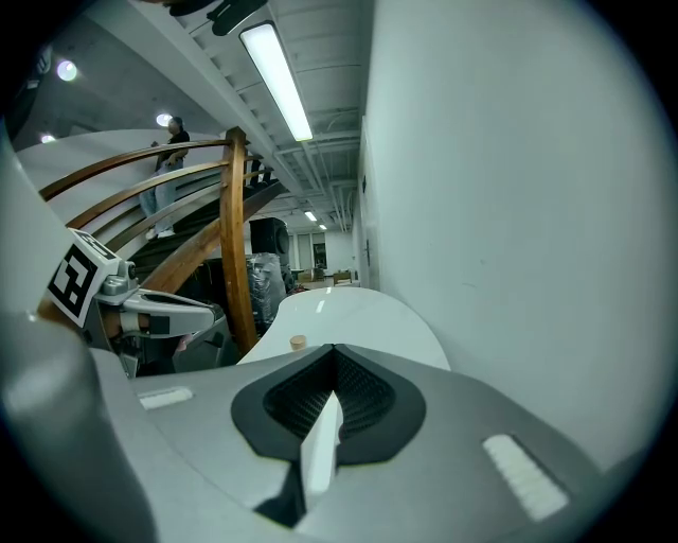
Give the 3D distance separating the surface at 206,155 and the surface at 398,216.
Roughly 345 centimeters.
In this image, which is closer: the surface at 298,278 or the surface at 249,185?
The surface at 249,185.
I want to know how far the surface at 372,142 is from the surface at 267,315.
Roughly 189 centimeters.
Estimate the true distance between the surface at 249,185 and the surface at 298,278.
Roughly 255 centimeters.
What's the range from the camera to the surface at 296,307?
Roughly 75 centimeters.
What distance is the surface at 372,142 from the camera at?
Roughly 93 centimeters.
The surface at 206,155: more than 400 centimeters from the lens or not? Write 1 for yes and 0 for no.
0
